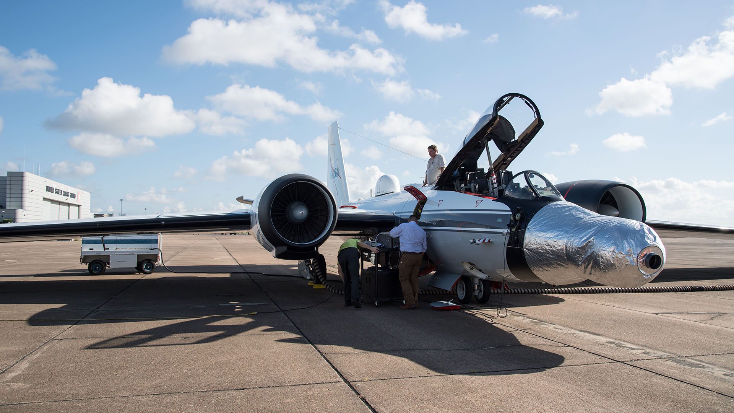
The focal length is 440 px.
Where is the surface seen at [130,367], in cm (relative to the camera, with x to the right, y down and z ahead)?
(-244, 166, 457)

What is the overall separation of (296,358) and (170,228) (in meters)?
5.83

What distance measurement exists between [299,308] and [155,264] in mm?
9273

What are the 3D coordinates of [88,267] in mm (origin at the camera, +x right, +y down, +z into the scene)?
(-8855, 1939, 14109)

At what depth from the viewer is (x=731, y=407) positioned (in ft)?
12.2

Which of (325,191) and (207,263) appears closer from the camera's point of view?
(325,191)

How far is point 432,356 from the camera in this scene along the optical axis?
5.16 meters

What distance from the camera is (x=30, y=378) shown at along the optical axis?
417 centimetres

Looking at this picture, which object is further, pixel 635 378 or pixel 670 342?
pixel 670 342

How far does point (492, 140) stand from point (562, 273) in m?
3.57

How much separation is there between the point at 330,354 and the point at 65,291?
327 inches

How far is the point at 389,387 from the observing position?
4.07 meters

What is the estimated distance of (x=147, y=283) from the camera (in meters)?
12.0

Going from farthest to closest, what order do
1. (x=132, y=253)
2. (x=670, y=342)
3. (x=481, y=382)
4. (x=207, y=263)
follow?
(x=207, y=263)
(x=132, y=253)
(x=670, y=342)
(x=481, y=382)

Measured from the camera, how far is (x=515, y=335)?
628 cm

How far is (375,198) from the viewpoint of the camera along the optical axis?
43.7ft

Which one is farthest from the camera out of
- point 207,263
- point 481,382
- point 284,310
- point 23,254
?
point 23,254

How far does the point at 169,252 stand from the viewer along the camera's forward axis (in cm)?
2716

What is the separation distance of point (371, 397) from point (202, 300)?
21.0 ft

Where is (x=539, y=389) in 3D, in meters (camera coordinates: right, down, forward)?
(1.59, 1.68, 4.08)

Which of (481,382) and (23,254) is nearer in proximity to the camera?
(481,382)

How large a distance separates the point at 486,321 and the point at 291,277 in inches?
313

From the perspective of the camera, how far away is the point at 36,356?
4.89 m
